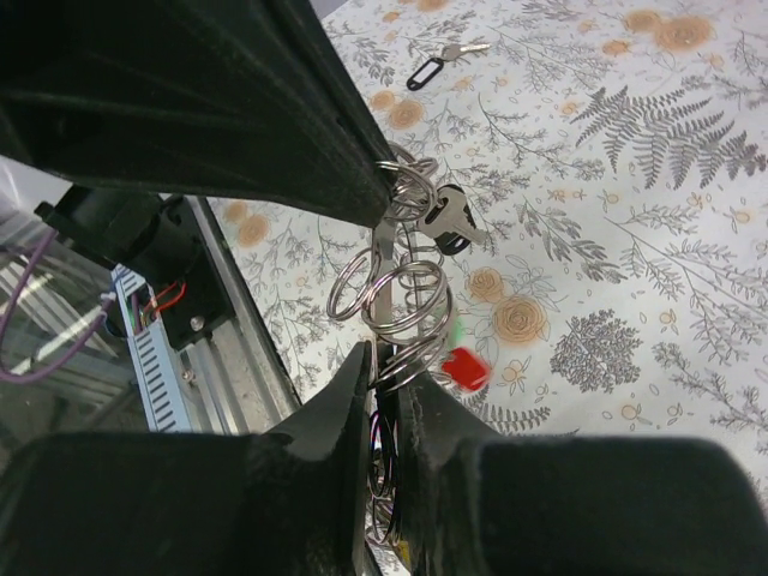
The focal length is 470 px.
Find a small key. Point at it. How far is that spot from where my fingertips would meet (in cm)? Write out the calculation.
Where the fingertips would meet: at (386, 352), depth ~ 14.9 cm
Small key: at (451, 53), depth ~ 50.8 cm
Forward = object depth - fingertip depth = 50.8 - 14.9 = 35.9 cm
Right of the fingertips ~ 7.0 cm
Down from the fingertips ~ -28.0 cm
Distance = sqrt(forward**2 + right**2 + down**2) = sqrt(35.9**2 + 7.0**2 + (-28.0)**2) = 46.1 cm
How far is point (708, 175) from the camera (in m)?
0.356
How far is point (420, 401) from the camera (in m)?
0.096
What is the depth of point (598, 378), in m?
0.321
